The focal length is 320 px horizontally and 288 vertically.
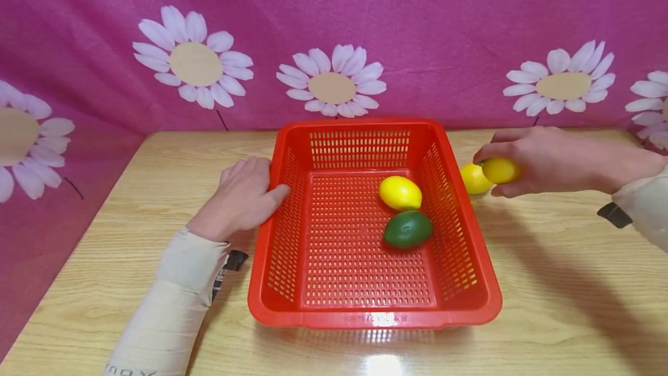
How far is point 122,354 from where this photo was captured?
0.318 metres

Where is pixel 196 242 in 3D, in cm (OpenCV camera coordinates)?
(-15.1, 6.6, 35.1)

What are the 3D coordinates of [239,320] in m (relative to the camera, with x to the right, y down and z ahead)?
(-0.125, 0.194, 0.423)

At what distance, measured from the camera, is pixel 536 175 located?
348 mm

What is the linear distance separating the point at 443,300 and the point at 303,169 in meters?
0.311

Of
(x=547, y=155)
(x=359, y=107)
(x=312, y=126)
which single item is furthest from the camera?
(x=359, y=107)

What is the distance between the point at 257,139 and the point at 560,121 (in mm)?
614

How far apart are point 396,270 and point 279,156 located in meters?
0.254

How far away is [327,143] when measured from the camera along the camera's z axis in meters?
0.577

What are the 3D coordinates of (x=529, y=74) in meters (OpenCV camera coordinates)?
(0.329, -0.211, 0.530)

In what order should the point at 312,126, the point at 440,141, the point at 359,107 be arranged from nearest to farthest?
1. the point at 440,141
2. the point at 312,126
3. the point at 359,107

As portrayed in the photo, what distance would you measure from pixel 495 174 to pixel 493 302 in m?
0.172

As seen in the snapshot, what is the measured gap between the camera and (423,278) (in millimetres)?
448

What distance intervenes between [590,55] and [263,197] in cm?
53.3

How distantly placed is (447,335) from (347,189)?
28.0cm

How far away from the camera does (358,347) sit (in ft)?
1.304

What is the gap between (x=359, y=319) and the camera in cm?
32.4

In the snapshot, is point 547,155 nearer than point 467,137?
Yes

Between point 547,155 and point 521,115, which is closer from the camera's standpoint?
point 547,155

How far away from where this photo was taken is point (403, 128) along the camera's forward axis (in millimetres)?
525

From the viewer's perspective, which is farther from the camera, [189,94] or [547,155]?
[189,94]

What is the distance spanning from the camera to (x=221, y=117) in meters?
0.628

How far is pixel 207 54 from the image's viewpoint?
1.674 ft
